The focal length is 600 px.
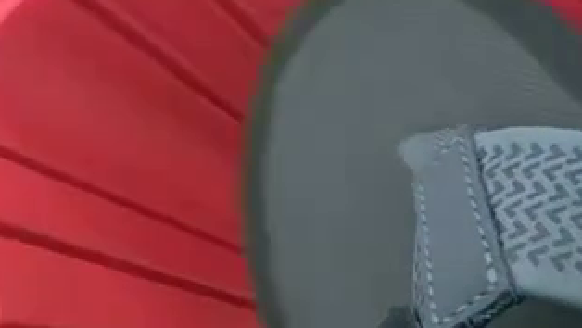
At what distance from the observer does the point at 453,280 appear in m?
0.09

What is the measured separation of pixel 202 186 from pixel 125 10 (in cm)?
7.9

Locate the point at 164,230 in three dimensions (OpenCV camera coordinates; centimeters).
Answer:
(-4.6, 2.5, 22.9)

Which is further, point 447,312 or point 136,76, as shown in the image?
point 136,76

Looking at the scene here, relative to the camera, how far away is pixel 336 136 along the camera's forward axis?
0.14 m

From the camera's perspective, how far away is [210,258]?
0.24m

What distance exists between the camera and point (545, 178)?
0.09 meters

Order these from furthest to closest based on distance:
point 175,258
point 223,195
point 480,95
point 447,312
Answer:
point 223,195
point 175,258
point 480,95
point 447,312

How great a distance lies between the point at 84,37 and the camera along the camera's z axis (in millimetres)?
211

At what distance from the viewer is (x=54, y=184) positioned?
0.20m

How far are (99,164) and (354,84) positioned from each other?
11.2 centimetres

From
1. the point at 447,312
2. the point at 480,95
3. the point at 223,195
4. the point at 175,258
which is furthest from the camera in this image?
the point at 223,195

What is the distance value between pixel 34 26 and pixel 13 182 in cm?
5.1

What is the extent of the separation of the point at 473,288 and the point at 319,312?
0.229ft

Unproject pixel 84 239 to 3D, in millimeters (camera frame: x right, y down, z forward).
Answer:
(-61, 23, 190)

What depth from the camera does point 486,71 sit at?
0.13 metres

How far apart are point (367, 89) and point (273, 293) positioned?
0.06 meters

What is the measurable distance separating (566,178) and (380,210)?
53mm

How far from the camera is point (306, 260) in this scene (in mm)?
150

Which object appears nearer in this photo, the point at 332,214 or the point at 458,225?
the point at 458,225

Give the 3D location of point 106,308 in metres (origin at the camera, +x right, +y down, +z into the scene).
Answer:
(-0.052, 0.042, 0.178)

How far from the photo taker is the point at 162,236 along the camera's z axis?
0.746ft

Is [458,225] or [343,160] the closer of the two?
[458,225]
